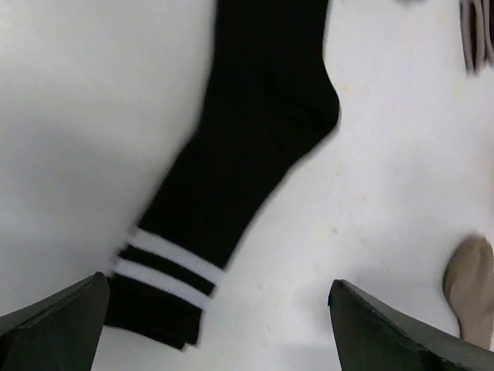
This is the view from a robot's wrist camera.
Query: Is it false that the black striped-cuff sock at (x=162, y=284) sits right of the photo's centre?
Result: Yes.
Query: Trimming a strip off just one side edge, which side, left or right, would you crop to cut out the black striped-cuff sock at (x=162, y=284) but keep the plain charcoal-black sock at (x=270, y=108)?
Result: Left.
